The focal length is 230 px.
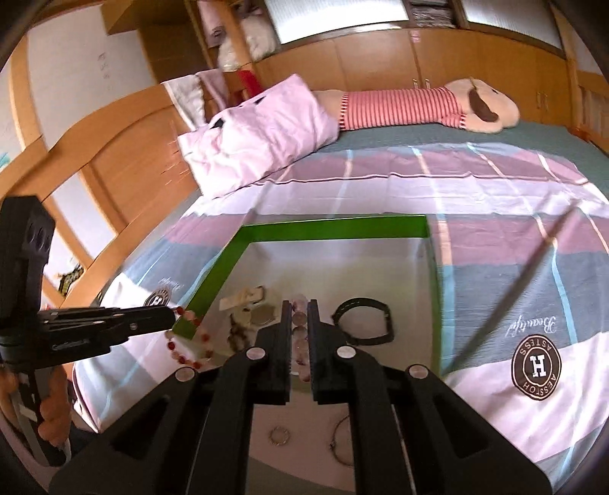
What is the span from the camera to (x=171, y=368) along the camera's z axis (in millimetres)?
271

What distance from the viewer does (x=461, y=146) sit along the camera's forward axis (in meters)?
0.52

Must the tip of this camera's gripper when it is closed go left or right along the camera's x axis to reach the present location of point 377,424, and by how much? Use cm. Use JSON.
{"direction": "right", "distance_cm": 1.8}

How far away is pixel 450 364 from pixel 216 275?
12.10 inches

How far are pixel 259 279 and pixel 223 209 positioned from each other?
0.33 m

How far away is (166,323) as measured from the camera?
0.498 ft

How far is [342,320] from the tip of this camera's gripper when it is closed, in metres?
0.15

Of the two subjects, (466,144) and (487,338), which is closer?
(487,338)

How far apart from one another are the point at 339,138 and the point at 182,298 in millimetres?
773

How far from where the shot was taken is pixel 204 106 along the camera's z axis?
0.75m

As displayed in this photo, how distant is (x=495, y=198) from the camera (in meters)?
0.33

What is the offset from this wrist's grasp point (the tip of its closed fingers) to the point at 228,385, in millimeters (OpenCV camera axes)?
(-23, 6, -68)

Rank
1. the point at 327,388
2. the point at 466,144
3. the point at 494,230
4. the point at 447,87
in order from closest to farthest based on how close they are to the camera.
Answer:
1. the point at 327,388
2. the point at 494,230
3. the point at 466,144
4. the point at 447,87

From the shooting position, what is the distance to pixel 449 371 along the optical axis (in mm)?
174

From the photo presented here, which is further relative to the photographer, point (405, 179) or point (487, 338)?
point (405, 179)

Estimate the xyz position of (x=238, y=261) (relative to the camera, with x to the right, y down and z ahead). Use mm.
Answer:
(-96, 21, 354)

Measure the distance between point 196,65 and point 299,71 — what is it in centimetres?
79.2

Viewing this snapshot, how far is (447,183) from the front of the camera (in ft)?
1.36

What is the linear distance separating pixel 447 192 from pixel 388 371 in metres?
0.44

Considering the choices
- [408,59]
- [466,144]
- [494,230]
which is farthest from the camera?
[408,59]

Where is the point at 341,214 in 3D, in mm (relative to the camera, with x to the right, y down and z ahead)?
(76, -63, 437)

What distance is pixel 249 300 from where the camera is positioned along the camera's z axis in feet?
0.84

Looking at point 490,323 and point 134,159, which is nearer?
point 490,323

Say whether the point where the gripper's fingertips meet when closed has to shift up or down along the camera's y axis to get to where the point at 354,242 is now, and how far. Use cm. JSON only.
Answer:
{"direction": "up", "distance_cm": 4.4}

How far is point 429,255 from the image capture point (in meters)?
0.23

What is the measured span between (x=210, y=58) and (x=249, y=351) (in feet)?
5.58

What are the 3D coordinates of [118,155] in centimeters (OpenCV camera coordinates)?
(-52.7, -26.6, 48.5)
